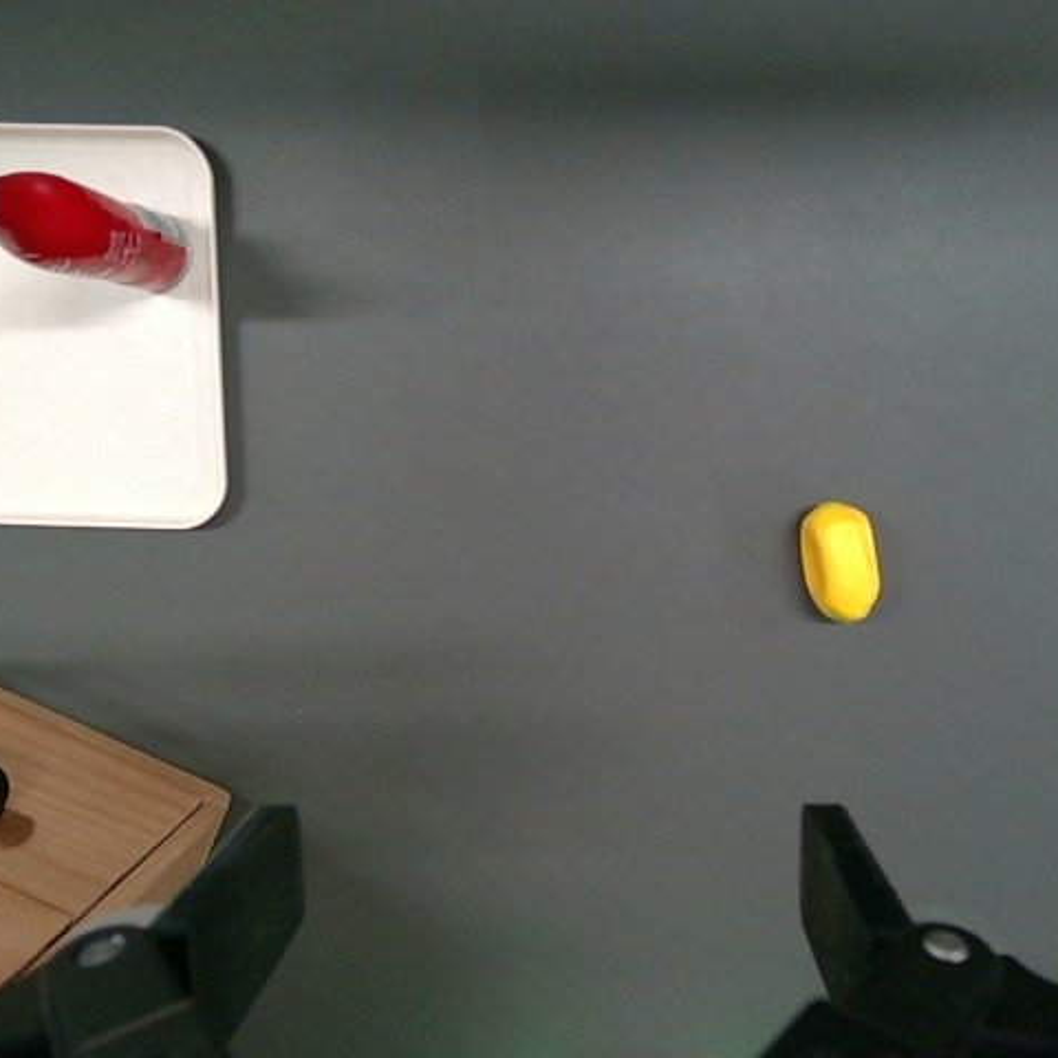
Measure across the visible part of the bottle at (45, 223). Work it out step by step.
Real size ~ 4.7 cm
Edge pixels: (33, 262), (61, 179)
Size in the image = sqrt((61 - 33)**2 + (262 - 179)**2) = 88 px
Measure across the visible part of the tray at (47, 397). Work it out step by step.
Real size ~ 26.9 cm
Edge pixels: (52, 126), (52, 523)
Size in the image = 523 - 126 = 397 px
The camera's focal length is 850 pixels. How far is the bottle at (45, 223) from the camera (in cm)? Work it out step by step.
Depth = focal length * real size / size in the image = 850 * 4.7 / 88 = 45.4 cm
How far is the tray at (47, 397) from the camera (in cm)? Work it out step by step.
Depth = focal length * real size / size in the image = 850 * 26.9 / 397 = 57.6 cm
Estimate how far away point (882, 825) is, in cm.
63.3
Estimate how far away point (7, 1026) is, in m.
0.093
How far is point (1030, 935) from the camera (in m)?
0.647
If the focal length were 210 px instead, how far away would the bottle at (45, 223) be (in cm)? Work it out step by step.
Depth = focal length * real size / size in the image = 210 * 4.7 / 88 = 11.2 cm
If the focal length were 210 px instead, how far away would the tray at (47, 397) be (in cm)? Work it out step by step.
Depth = focal length * real size / size in the image = 210 * 26.9 / 397 = 14.2 cm
